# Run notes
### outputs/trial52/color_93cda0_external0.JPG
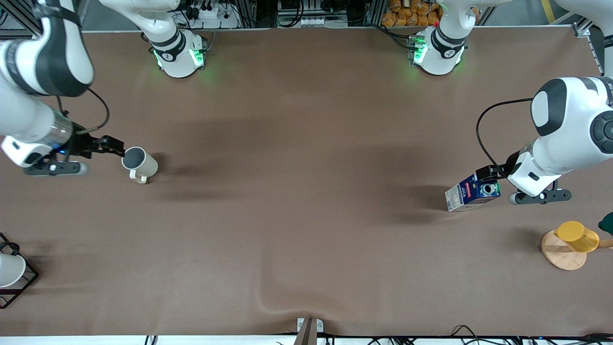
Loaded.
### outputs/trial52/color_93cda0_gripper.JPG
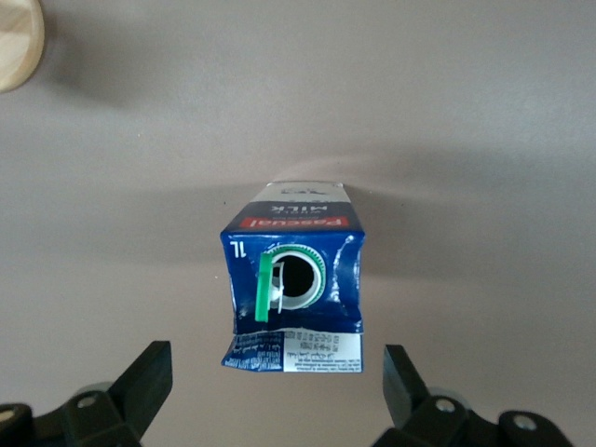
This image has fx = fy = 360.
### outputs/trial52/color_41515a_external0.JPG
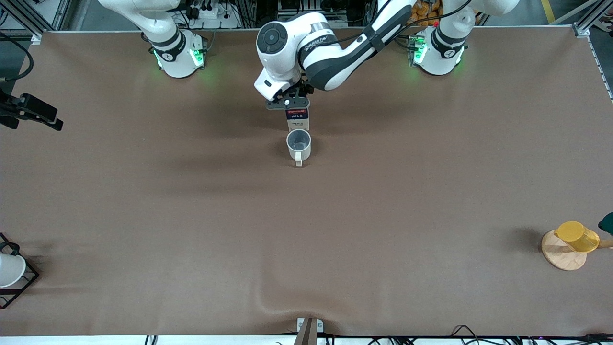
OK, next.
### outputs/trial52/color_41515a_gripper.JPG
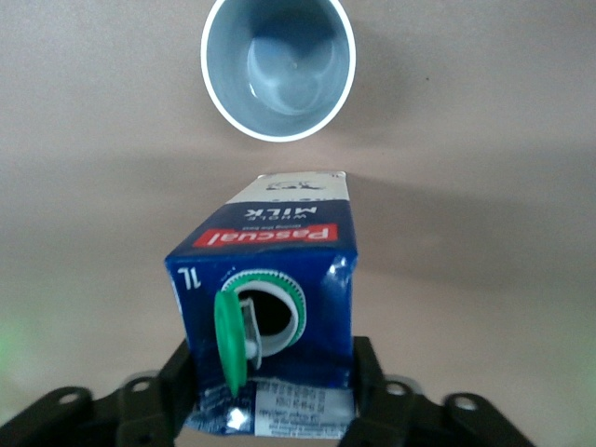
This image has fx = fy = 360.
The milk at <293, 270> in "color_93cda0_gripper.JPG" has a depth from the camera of 17.8cm.
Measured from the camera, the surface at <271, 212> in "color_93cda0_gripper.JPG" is 21.6cm away.
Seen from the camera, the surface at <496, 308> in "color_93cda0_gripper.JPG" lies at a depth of 38.8cm.
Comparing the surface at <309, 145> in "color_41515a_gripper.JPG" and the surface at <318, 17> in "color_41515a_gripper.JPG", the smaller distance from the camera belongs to the surface at <318, 17> in "color_41515a_gripper.JPG".
